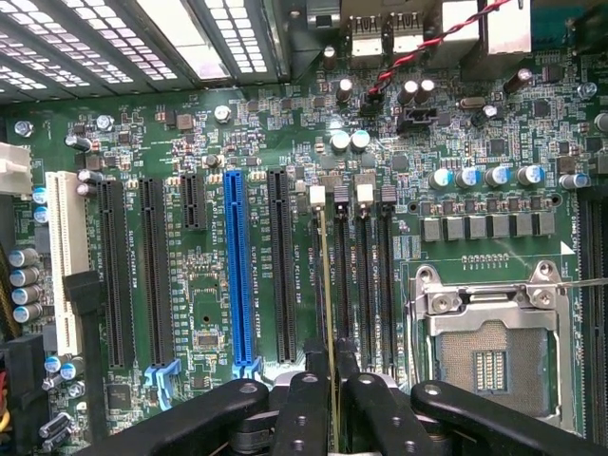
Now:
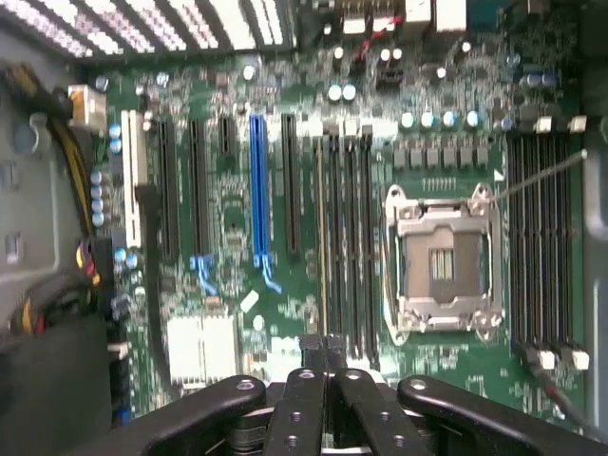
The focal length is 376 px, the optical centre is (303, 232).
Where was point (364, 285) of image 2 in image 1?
hidden
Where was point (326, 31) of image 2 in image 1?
[327, 55]
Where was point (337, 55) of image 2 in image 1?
[343, 87]
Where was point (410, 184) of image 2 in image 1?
[446, 261]
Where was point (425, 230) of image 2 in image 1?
[467, 327]
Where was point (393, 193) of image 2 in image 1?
[423, 274]
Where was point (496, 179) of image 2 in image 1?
[563, 252]
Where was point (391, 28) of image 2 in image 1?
[423, 50]
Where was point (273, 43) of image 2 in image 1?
[253, 71]
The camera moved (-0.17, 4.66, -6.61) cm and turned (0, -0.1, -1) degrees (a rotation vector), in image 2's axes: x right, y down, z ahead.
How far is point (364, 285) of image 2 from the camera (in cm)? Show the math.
Match in image 1: hidden, so can't triangulate
Depth ~ 24.4 cm
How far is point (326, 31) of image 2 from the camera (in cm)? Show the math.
Match in image 1: (327, 55)
Lens distortion: small
Without the rotation = (327, 55) rotated by (0, 0.1, 1) degrees = (331, 55)
Disparity in y = 55 - 31 = 24 px
Pixels from centre = 55 - 232 = -177 px
Depth = (focal length * move down - pixels from centre * move ahead) / disparity = (376 * 4.66 - (-177) * (-6.61)) / 24 = (1752.16 - 1169.97) / 24 = 582.19 / 24 = 24.3 cm
